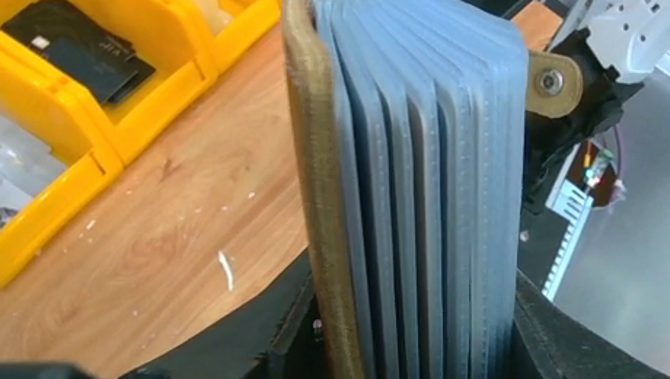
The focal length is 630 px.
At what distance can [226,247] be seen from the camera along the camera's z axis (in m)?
0.526

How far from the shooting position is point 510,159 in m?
0.079

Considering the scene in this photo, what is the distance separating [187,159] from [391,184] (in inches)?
19.52

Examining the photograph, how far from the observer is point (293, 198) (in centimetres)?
56.4

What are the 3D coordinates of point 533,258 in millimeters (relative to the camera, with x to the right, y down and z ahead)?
(195, 68, 595)

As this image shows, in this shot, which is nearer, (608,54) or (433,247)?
(433,247)

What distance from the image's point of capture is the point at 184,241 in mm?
519

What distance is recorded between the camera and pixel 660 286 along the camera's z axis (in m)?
0.626

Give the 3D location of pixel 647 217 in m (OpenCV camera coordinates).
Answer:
(0.353, 0.032, 0.670)

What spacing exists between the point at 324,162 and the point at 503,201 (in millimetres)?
24

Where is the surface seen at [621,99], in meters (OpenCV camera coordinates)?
(0.262, -0.082, 0.544)

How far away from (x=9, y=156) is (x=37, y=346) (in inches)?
5.82

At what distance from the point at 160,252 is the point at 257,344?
0.443 metres

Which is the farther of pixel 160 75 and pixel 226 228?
pixel 160 75

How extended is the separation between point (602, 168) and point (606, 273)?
0.133 metres

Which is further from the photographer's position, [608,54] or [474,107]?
[608,54]

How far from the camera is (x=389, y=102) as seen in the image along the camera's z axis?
71 mm

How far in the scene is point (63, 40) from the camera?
0.569 metres

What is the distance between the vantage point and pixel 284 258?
53.4 centimetres

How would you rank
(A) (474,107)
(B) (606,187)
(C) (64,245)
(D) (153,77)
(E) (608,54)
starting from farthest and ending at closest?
1. (B) (606,187)
2. (D) (153,77)
3. (E) (608,54)
4. (C) (64,245)
5. (A) (474,107)

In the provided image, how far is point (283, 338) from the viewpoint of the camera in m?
0.087

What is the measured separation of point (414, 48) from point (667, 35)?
20.04 inches

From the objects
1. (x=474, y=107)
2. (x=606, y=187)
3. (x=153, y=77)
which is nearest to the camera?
(x=474, y=107)
